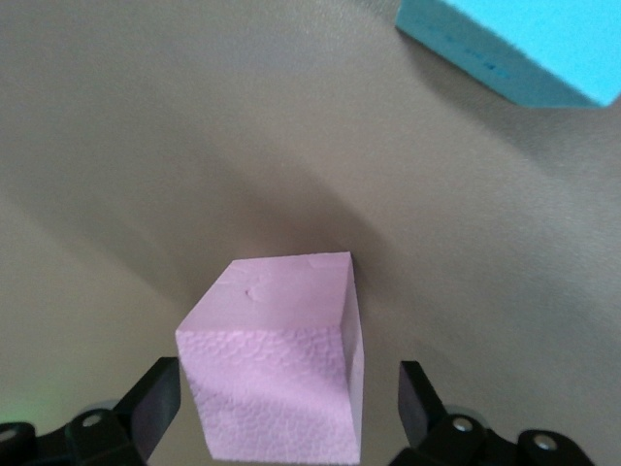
<question>Check the distance from my fingertips to the pink block @ (270, 342).
A) 3.4 centimeters
B) 5.1 centimeters
C) 7.7 centimeters
D) 2.3 centimeters</question>
<answer>B) 5.1 centimeters</answer>
<question>left/right + up/down from the gripper's centerline to the light blue block @ (544, 52)
A) 6.6 centimeters to the left, 11.3 centimeters down
B) 6.6 centimeters to the right, 11.3 centimeters up
C) 6.6 centimeters to the right, 11.3 centimeters down
D) 6.6 centimeters to the left, 11.3 centimeters up</question>
<answer>B) 6.6 centimeters to the right, 11.3 centimeters up</answer>
